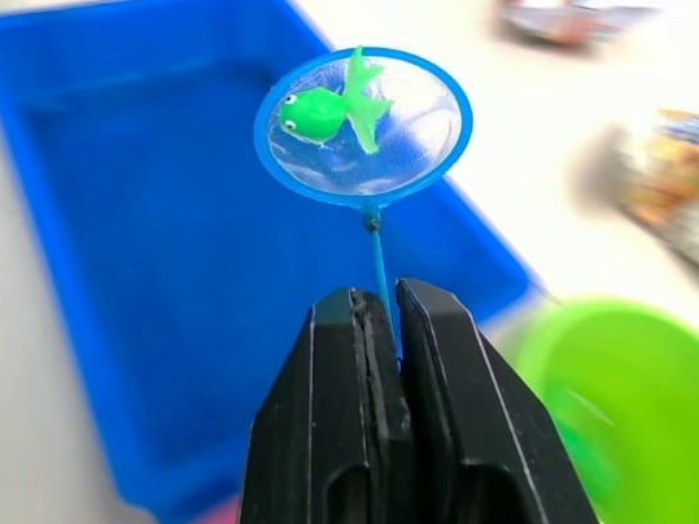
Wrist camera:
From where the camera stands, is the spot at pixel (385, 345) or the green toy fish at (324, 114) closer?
spot at pixel (385, 345)
